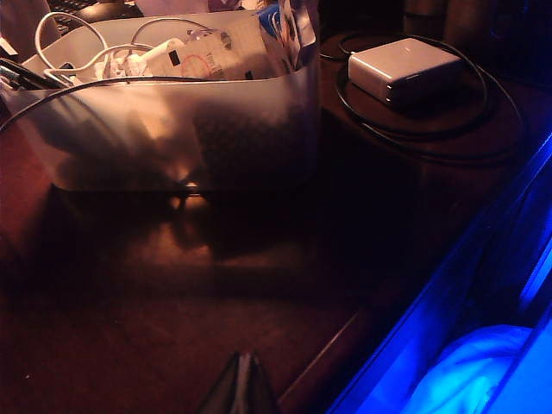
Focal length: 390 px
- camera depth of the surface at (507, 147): 30.3cm
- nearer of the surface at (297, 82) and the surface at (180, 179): the surface at (297, 82)
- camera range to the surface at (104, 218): 28.5cm
